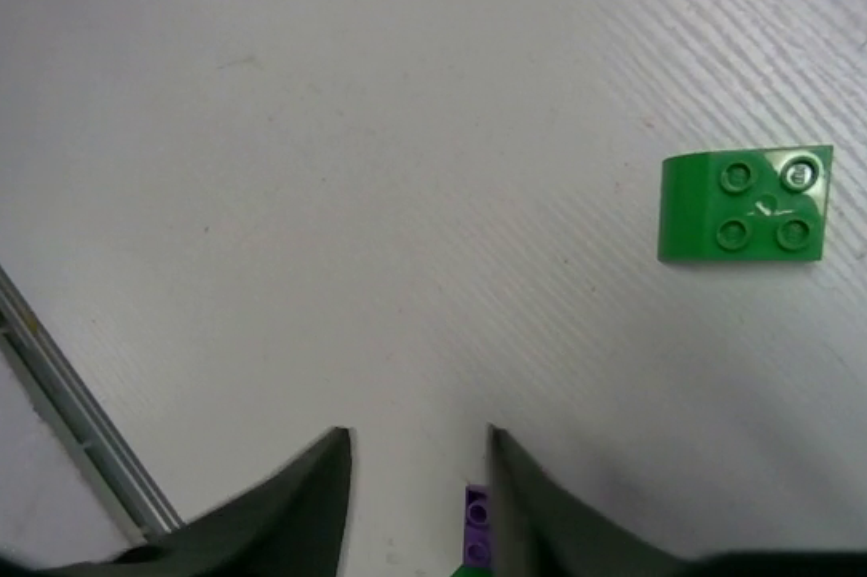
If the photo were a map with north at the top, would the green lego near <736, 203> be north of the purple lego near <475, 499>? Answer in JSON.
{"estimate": "yes"}
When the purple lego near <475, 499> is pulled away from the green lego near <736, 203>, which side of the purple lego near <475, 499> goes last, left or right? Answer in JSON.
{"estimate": "right"}
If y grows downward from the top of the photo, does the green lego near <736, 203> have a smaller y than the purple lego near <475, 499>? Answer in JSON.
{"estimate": "yes"}
